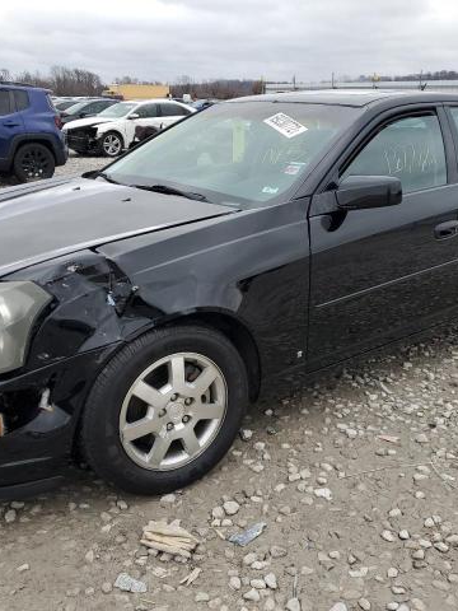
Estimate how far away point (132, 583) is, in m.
2.12
